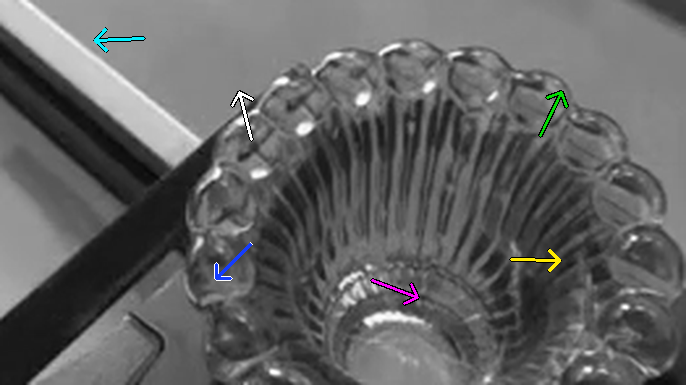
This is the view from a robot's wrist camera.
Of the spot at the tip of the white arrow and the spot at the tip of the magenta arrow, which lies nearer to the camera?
The spot at the tip of the magenta arrow
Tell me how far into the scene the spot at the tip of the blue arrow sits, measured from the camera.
0.071 m
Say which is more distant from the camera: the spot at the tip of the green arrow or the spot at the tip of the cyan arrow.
The spot at the tip of the cyan arrow
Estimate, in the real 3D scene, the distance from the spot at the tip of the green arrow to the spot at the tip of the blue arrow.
0.035 m
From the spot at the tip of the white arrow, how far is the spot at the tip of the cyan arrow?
0.283 m
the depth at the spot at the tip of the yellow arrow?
0.074 m
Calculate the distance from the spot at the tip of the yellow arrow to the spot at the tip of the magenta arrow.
0.019 m
